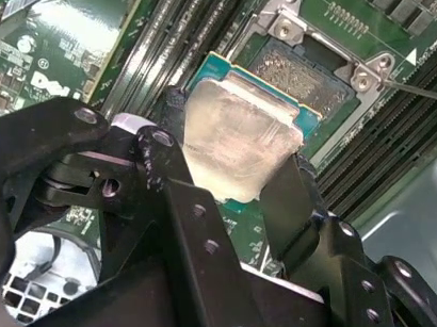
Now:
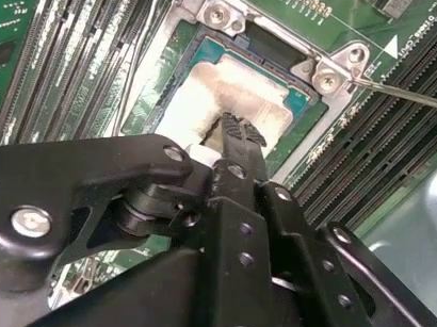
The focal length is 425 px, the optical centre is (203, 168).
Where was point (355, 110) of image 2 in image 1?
[381, 104]
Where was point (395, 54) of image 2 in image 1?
[414, 62]
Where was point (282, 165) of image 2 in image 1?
[321, 148]
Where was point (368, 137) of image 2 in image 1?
[390, 126]
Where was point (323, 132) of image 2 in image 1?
[355, 121]
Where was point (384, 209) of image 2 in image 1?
[399, 185]
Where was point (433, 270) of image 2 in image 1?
out of view
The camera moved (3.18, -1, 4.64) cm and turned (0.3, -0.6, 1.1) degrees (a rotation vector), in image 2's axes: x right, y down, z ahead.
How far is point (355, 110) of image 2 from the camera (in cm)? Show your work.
Same point in image 1: (381, 104)
Lens distortion: small
Corrected for the turn = (381, 104) rotated by (-0.3, 0.6, -1.1) degrees = (385, 103)
Disparity in x = 385 - 355 = 30 px
Pixels from centre = 385 - 203 = 182 px
Depth = (focal length · move right - pixels from centre · move ahead) / disparity = (425 · 3.18 - 182 · 4.64) / 30 = (1351.5 - 844.48) / 30 = 507.02 / 30 = 16.9 cm
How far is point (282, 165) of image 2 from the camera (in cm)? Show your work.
Same point in image 1: (321, 148)
Lens distortion: small
Corrected for the turn = (321, 148) rotated by (-0.3, 0.6, -1.1) degrees = (325, 148)
Disparity in x = 325 - 282 = 43 px
Pixels from centre = 325 - 203 = 122 px
Depth = (focal length · move right - pixels from centre · move ahead) / disparity = (425 · 3.18 - 122 · 4.64) / 43 = (1351.5 - 566.08) / 43 = 785.42 / 43 = 18.3 cm
